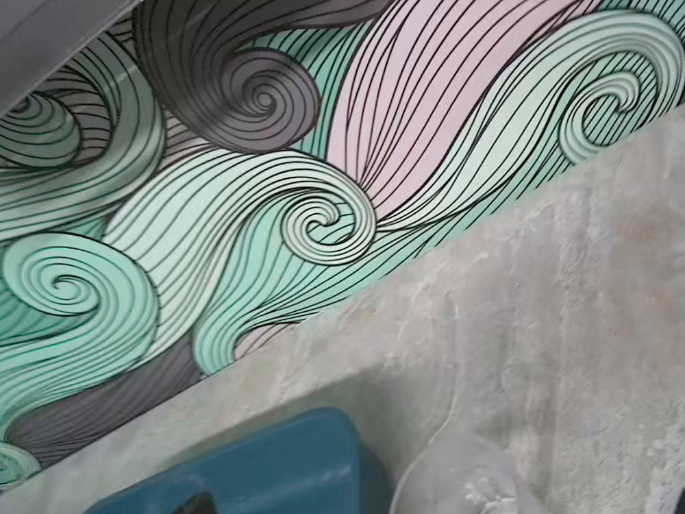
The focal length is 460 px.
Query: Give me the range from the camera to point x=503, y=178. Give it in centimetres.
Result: 49.9 cm.
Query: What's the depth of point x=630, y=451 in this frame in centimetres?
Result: 27.9 cm.
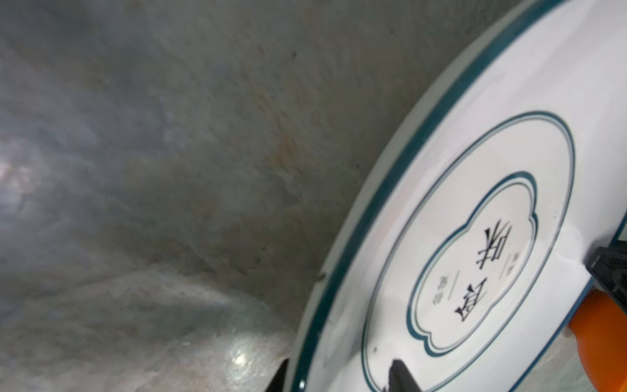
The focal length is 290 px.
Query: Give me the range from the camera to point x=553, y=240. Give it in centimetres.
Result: 14.4 cm.
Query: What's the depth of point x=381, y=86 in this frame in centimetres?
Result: 8.7 cm.
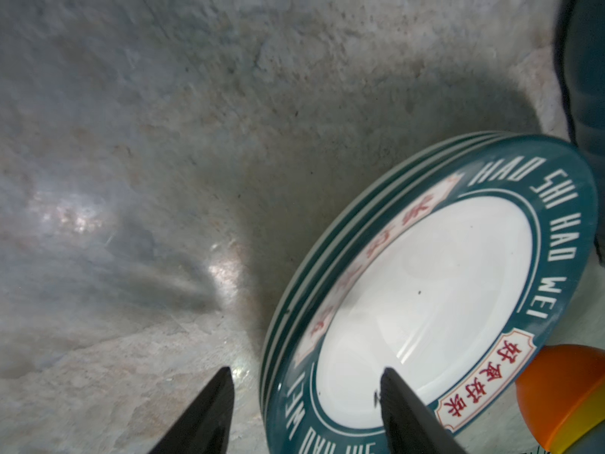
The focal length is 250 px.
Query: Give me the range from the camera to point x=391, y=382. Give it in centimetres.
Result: 8.3 cm.
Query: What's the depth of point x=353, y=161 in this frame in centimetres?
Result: 10.9 cm.
